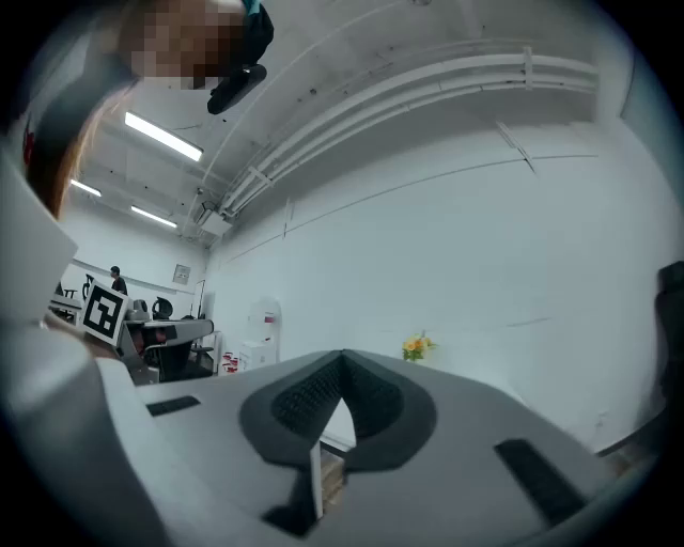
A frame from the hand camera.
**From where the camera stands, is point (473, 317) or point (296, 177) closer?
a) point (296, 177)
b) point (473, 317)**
b) point (473, 317)

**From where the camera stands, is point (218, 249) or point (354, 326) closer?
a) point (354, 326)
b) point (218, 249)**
a) point (354, 326)

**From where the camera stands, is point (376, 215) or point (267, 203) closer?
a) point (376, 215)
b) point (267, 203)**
a) point (376, 215)

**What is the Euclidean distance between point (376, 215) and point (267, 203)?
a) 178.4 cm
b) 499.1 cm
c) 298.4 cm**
a) 178.4 cm

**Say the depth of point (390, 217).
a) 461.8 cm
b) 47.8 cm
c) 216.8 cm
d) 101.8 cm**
d) 101.8 cm

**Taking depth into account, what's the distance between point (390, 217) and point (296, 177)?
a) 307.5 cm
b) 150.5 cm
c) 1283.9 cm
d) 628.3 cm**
b) 150.5 cm

